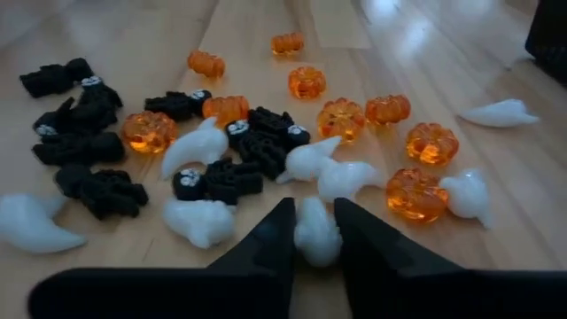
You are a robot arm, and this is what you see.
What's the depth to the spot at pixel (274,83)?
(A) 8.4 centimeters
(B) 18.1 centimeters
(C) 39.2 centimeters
B
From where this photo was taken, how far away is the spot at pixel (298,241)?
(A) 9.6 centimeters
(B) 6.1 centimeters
A
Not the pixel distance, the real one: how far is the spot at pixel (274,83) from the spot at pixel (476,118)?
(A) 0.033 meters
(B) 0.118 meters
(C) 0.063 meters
B
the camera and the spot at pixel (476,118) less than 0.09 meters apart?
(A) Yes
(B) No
B
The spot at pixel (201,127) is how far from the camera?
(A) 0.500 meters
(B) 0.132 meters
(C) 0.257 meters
B
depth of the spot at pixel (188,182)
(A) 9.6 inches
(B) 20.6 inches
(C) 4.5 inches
C
